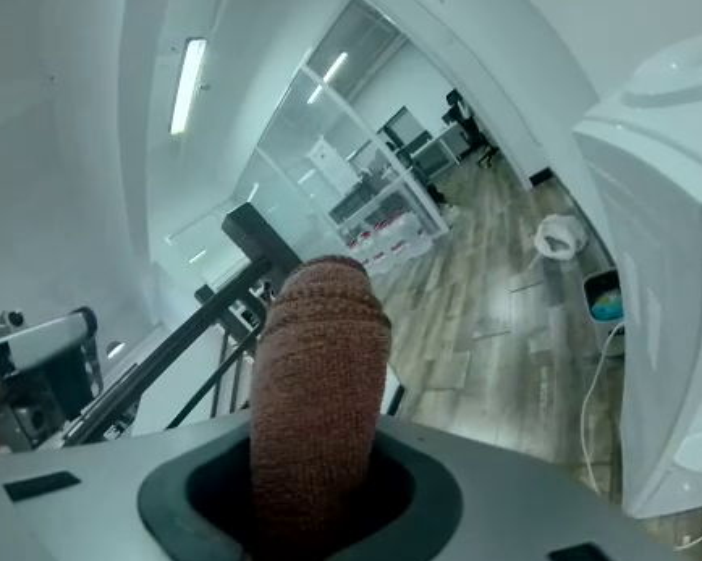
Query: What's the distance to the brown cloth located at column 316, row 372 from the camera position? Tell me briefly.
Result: 0.06 m, roughly.
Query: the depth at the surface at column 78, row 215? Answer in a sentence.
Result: That's 1.87 m.
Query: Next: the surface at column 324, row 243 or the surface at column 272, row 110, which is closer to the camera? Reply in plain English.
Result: The surface at column 272, row 110, by the look of it.
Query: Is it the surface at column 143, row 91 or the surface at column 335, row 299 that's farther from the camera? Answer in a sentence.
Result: The surface at column 143, row 91 is more distant.
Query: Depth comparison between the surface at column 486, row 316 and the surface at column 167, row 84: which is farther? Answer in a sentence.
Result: The surface at column 167, row 84 is the farther one.
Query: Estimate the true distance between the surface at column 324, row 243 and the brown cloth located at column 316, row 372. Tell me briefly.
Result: ~3.61 m
